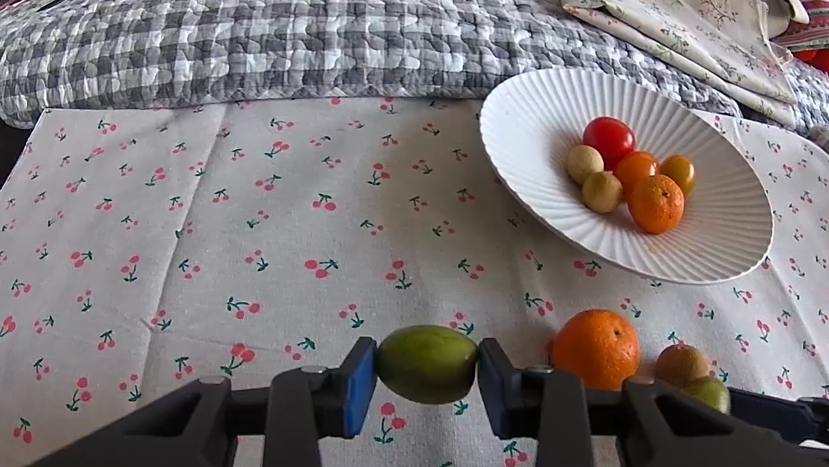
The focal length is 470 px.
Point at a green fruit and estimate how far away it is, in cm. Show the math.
Position in the image: (428, 364)
Edge pixels: (426, 324), (426, 404)
Span in pixels = 404 - 324 = 80 px
Real span ≈ 2.5 cm
Depth = focal length × real span / span in pixels = 470 × 2.5 / 80 = 14.7 cm
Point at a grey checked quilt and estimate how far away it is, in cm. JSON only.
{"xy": [310, 20], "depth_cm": 34.6}
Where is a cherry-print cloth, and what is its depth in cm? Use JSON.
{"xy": [247, 226], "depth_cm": 26.2}
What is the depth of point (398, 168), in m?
0.31
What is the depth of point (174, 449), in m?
0.06
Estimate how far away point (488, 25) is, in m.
0.38
